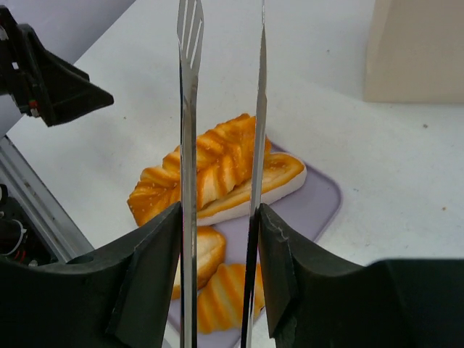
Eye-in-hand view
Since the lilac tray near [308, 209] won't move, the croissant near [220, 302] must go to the right in the image to meet it.
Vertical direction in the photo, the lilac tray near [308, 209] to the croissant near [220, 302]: down.
